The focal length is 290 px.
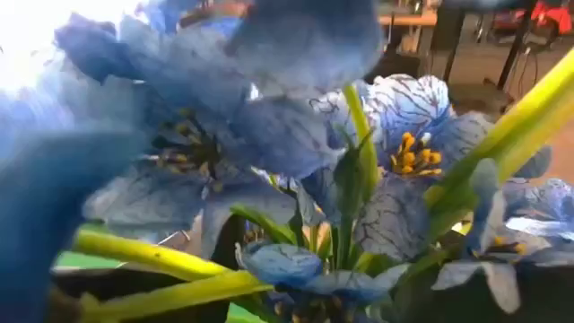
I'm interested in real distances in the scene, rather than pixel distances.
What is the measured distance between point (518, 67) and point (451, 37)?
998 mm

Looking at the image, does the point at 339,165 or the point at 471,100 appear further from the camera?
the point at 471,100

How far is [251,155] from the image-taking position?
7.2 centimetres

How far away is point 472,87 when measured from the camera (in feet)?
9.936

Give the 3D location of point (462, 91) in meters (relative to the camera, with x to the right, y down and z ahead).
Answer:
(1.814, -0.679, 2.950)

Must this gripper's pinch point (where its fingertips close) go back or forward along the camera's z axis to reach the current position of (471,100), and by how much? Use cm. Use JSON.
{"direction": "forward", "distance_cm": 268.5}

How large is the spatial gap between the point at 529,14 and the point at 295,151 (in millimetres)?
3688

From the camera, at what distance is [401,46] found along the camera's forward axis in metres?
2.598

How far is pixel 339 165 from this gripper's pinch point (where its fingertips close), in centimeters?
3.5

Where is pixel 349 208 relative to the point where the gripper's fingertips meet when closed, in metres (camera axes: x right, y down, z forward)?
(0.007, -0.005, -0.029)

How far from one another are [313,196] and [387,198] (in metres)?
0.020

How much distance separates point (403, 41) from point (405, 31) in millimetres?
84

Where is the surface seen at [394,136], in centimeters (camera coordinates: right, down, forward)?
(3.2, -0.6, 8.4)

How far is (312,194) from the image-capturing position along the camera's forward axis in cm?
8.3

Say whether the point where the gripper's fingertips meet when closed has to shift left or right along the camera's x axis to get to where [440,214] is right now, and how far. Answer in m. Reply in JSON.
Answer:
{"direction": "right", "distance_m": 0.028}

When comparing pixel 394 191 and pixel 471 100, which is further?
pixel 471 100

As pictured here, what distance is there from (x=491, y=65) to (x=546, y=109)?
4339mm

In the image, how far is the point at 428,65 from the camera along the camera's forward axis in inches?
110.84

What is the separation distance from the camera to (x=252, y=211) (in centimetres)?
7.9

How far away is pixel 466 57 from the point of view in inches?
147.00

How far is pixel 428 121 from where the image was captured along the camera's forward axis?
8.6 centimetres

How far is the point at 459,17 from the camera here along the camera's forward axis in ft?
8.838

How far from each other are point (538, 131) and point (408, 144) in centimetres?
2.9

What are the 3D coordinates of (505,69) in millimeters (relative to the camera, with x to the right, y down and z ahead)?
(2248, -905, 2931)

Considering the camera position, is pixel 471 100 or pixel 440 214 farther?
pixel 471 100
